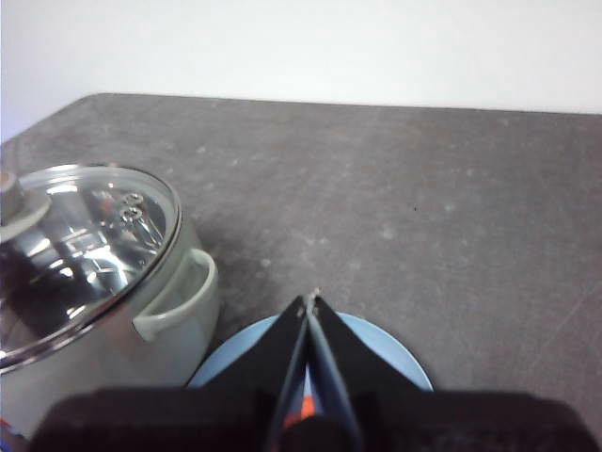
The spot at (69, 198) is 12.0 centimeters above the tabletop.
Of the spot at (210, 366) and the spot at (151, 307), the spot at (151, 307) is higher.
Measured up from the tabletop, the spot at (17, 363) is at 13.9 centimeters.
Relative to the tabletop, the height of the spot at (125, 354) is 10.1 centimeters.
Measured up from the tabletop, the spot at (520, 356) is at 0.0 centimeters.
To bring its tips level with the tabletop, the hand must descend 23.0 centimeters.
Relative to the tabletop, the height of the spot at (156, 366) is 7.4 centimeters.
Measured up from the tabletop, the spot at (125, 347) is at 10.6 centimeters.
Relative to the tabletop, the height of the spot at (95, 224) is 9.1 centimeters.
